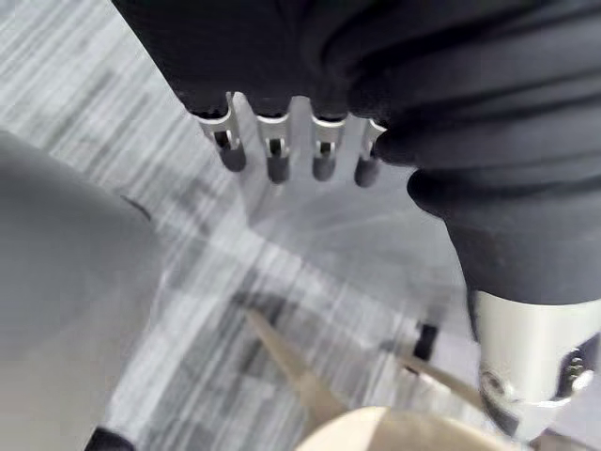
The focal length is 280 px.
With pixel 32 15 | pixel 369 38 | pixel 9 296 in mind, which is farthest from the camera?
pixel 32 15

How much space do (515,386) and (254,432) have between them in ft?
1.967

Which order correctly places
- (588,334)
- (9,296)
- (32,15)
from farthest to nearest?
(32,15)
(9,296)
(588,334)

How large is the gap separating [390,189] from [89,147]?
1.812ft

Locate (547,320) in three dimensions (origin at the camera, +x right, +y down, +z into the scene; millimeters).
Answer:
(70, 25, 81)

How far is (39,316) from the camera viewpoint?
0.515 ft

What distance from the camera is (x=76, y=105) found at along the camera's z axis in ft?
1.661

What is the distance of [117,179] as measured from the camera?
518 millimetres

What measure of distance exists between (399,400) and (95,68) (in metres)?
0.973

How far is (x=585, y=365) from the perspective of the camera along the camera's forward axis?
0.095 metres

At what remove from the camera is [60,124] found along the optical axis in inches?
19.53

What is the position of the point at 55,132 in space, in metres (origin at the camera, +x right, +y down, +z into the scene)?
(-0.447, -0.182, 0.493)

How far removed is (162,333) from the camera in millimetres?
531

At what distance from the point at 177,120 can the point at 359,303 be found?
0.565 m

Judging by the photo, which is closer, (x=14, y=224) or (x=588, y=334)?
(x=588, y=334)

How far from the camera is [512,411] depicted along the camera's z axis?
13.6cm

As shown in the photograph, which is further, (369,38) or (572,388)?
(572,388)

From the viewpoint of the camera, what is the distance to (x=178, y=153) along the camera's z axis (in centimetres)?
55.8

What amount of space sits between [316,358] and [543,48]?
666 mm

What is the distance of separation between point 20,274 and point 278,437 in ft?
1.986

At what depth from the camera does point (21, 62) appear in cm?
48.3

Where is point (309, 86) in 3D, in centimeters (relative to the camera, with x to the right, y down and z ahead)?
(0.0, -4.3, 8.2)

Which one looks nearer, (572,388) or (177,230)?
(572,388)
